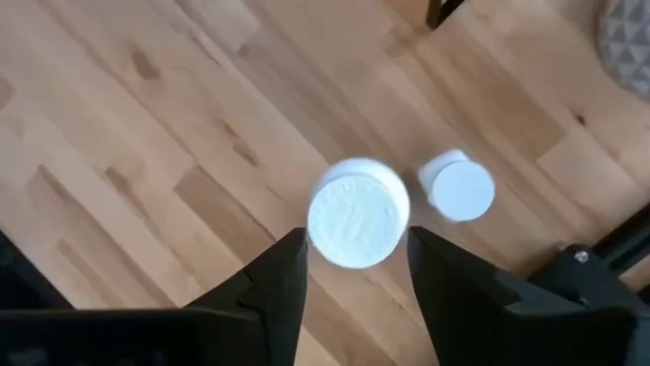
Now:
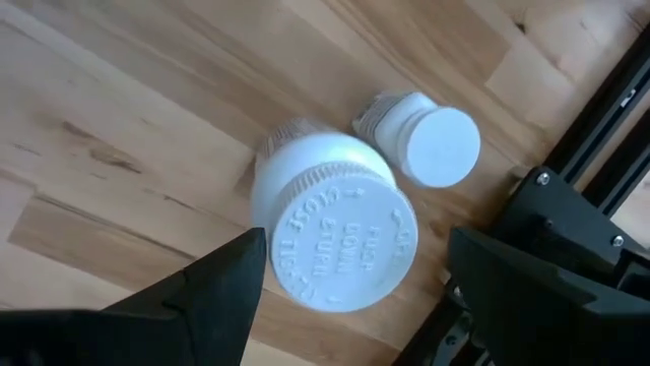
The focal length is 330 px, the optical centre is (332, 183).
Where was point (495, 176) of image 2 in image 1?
[538, 245]
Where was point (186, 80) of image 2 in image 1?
[303, 113]
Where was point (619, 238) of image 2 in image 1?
out of view
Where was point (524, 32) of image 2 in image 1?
[583, 124]
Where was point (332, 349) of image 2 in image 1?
[354, 353]
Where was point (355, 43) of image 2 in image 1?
[427, 108]
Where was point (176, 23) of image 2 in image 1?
[307, 76]
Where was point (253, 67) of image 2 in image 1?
[349, 112]
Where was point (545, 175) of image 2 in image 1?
[584, 253]
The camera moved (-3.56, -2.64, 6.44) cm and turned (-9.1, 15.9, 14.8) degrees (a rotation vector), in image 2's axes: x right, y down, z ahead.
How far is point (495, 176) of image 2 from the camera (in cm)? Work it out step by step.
Match in image 1: (538, 245)
Lens distortion: small
Without the rotation = (538, 245) rotated by (9.1, -15.9, -14.8) degrees = (428, 151)
Parallax in x = 428 − 495 = -67 px
Pixels from centre = 428 − 332 = 96 px
Depth = (focal length × move right − pixels from centre × move ahead) / parallax = (330 × (-3.56) − 96 × 6.44) / (-67) = (-1174.8 − 618.24) / (-67) = -1793.04 / (-67) = 26.8 cm
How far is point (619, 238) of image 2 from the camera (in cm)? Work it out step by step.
Match in image 1: out of view, so can't triangulate
Depth by eye ≈ 28.3 cm
